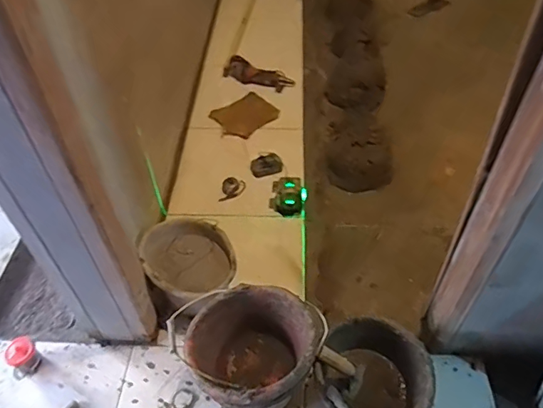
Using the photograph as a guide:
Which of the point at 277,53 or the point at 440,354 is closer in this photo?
the point at 440,354

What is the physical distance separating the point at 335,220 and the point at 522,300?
2.359ft

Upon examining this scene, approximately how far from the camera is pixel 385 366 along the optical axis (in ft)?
4.036

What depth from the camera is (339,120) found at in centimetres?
202.7

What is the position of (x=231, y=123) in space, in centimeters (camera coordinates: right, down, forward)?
(-17.1, -34.7, 200.0)

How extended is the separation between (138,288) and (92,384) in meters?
0.324

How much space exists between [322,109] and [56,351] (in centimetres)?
141.4

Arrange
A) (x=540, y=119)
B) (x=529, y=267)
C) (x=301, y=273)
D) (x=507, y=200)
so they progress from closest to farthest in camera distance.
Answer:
(x=540, y=119), (x=507, y=200), (x=529, y=267), (x=301, y=273)

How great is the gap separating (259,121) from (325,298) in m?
0.876

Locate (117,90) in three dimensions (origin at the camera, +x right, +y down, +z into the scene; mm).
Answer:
(-407, -300, 1221)

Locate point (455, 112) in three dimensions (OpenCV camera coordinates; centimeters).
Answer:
(89.0, -44.3, 223.5)

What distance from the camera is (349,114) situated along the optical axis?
202.9 cm

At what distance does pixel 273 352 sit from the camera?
4.077ft

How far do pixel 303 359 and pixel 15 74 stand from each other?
78.5cm

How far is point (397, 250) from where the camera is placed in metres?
1.609

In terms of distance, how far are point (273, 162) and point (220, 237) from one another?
1.775ft

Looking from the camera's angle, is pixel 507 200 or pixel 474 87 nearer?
pixel 507 200

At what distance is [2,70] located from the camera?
704mm

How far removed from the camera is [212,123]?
6.789 feet

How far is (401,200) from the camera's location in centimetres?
176.4

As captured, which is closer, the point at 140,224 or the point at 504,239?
the point at 504,239

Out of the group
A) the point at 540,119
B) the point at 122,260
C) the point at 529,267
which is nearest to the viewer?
the point at 540,119

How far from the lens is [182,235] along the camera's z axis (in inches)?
53.04
